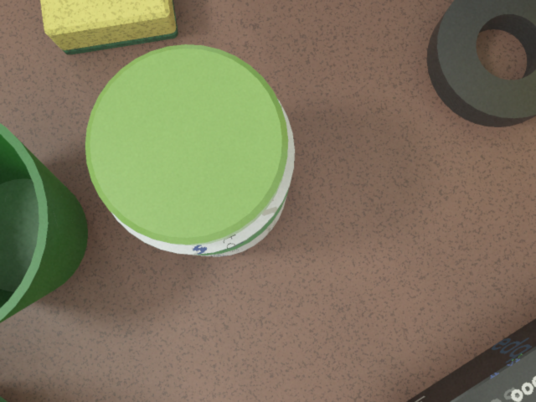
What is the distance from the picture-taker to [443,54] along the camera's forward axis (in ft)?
0.932

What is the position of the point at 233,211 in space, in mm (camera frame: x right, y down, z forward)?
(-10, 3, 182)

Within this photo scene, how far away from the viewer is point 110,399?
28.7cm

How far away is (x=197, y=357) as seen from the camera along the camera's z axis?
28.9 centimetres

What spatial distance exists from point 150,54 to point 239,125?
36 mm

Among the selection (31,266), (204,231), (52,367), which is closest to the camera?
(204,231)

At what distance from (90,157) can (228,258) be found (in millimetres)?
122

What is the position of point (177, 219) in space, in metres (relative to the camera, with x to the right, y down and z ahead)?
(-0.027, 0.005, 0.182)

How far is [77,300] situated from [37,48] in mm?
128

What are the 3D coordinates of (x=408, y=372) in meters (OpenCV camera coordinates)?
(0.067, 0.081, 0.288)

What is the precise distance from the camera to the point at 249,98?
0.608 ft

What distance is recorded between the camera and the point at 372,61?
0.303 metres

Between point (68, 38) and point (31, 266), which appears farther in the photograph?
point (68, 38)

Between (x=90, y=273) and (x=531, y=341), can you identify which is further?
(x=90, y=273)

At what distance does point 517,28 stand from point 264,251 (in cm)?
16.5

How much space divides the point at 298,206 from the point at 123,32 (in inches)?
4.63

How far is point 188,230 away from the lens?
0.595 feet

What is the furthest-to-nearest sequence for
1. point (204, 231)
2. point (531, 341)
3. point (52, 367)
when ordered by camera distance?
point (52, 367) → point (531, 341) → point (204, 231)

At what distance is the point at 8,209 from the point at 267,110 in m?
0.167

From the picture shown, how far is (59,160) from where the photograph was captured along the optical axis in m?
0.298

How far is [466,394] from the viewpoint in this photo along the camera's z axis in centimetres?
25.5

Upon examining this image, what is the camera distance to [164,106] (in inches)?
7.29

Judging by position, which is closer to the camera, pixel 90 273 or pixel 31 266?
pixel 31 266
